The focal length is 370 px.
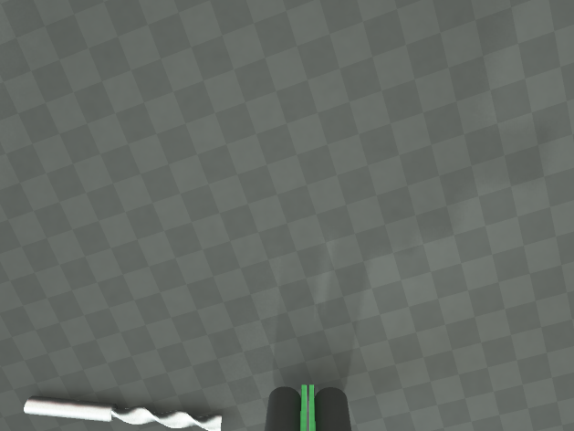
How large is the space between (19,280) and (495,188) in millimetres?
157

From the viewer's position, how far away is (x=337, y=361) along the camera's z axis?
0.415 ft

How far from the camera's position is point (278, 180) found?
0.114 metres

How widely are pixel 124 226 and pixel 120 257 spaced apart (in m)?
0.011

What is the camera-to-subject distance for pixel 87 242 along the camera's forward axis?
123mm

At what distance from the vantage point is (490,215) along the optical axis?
0.112m

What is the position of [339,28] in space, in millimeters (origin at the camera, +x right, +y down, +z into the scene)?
(15, -52, 103)

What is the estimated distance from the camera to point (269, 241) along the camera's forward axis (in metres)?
0.119

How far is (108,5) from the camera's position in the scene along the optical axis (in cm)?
10.6

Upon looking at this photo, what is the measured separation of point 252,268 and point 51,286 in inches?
2.72

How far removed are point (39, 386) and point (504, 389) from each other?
16.4 centimetres

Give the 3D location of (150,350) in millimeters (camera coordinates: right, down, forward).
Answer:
(-48, 47, 130)

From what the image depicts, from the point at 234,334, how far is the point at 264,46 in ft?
0.301

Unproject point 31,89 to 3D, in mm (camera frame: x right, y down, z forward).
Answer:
(-77, -38, 113)

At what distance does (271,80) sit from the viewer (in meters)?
0.108

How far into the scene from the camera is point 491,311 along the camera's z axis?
0.119 meters

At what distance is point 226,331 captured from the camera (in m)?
0.127
